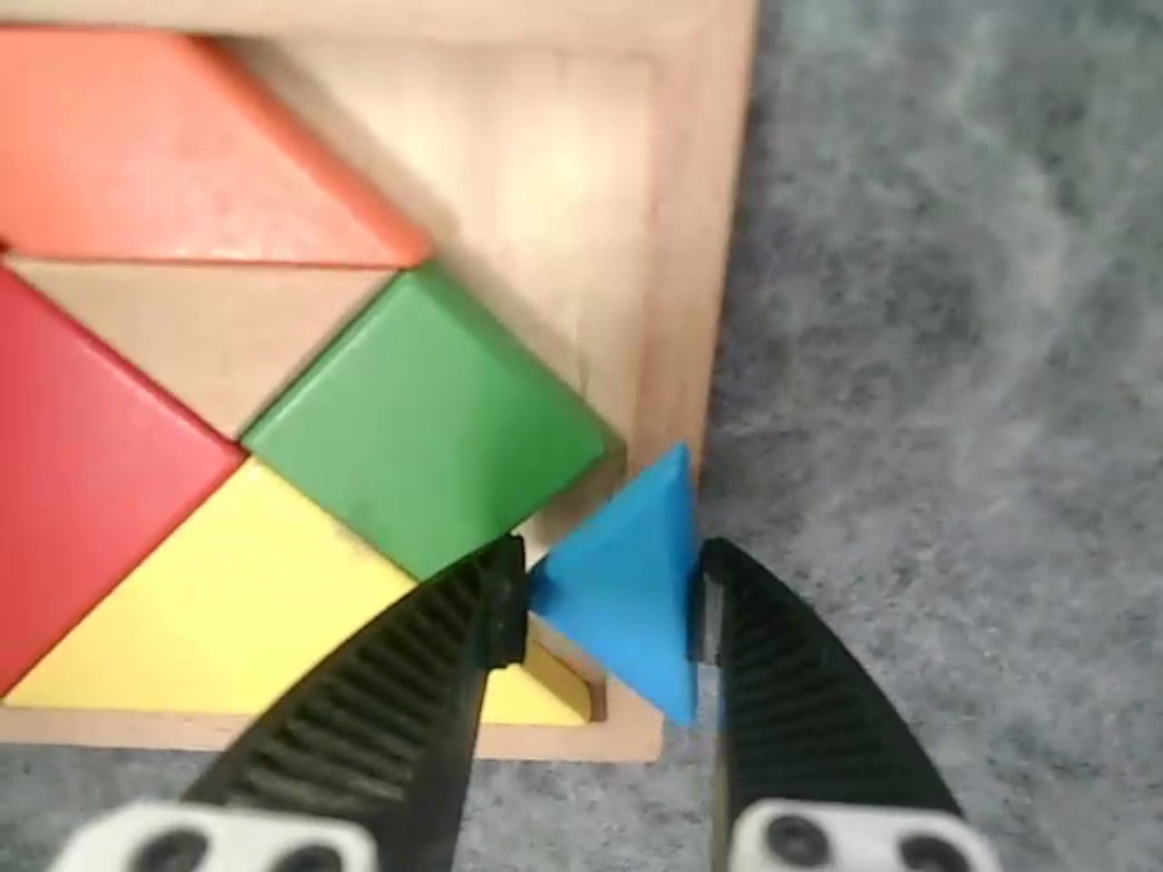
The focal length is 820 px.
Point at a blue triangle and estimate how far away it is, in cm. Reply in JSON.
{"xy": [627, 547], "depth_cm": 11.1}
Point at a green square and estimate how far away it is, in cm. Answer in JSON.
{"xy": [427, 427], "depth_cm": 11.1}
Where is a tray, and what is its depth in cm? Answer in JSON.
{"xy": [700, 237], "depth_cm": 10.1}
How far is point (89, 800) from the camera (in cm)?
16.1
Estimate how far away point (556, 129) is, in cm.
10.0
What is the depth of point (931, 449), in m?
0.12
